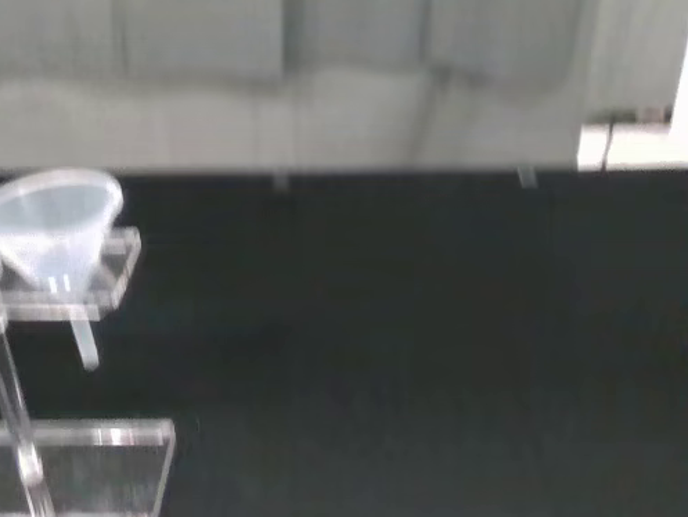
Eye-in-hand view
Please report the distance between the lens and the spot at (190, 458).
650 mm
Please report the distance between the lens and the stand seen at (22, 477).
624 mm
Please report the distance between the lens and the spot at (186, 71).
1321 mm
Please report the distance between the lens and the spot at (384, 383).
720 mm
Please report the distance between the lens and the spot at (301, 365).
741 mm
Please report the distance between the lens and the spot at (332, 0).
1263 mm
